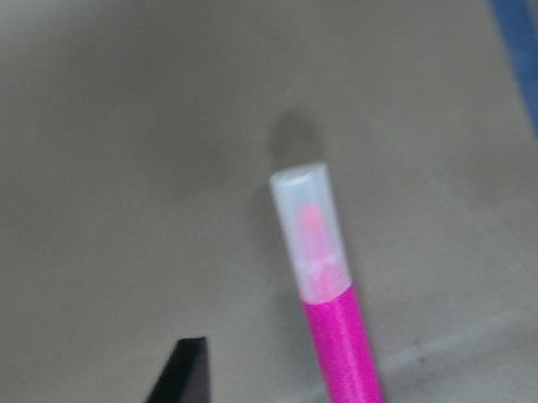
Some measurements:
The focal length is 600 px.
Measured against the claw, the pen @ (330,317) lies left.
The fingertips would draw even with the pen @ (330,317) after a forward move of 1.3 cm.
